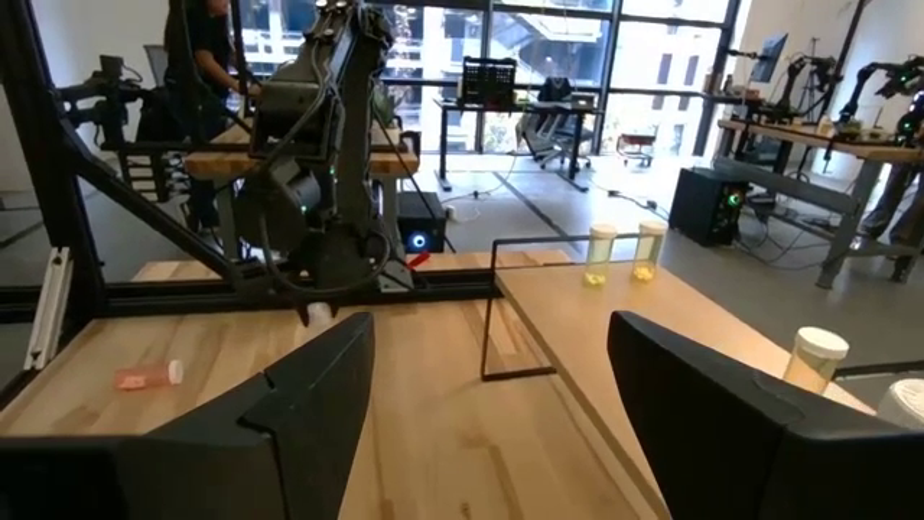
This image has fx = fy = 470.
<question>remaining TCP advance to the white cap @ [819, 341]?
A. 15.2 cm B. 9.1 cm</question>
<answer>A</answer>
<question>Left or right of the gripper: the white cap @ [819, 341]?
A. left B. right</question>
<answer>B</answer>
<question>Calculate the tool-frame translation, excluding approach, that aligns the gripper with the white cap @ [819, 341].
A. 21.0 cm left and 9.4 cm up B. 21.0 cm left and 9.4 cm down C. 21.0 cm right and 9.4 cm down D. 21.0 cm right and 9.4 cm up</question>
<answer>C</answer>
